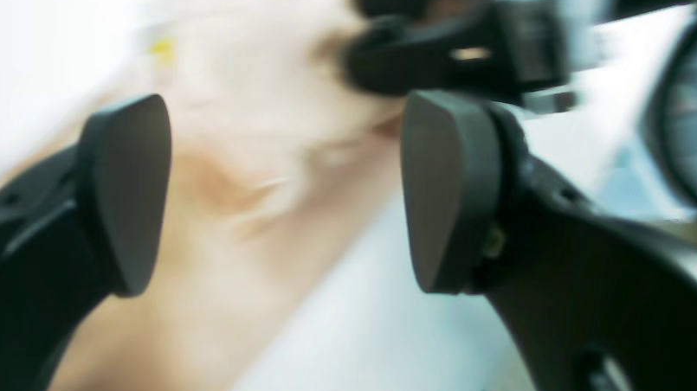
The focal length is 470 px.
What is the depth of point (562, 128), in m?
0.331
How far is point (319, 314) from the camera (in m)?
0.240
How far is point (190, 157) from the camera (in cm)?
23.2
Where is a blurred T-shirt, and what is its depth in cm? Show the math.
Position in the image: (254, 78)
Edge pixels: (128, 71), (351, 242)
Apparent span = √((351 − 128)² + (242 − 71)²) = 281 px
Real span ≈ 14.4 cm
Depth = focal length × real span / apparent span = 470 × 14.4 / 281 = 24.1 cm
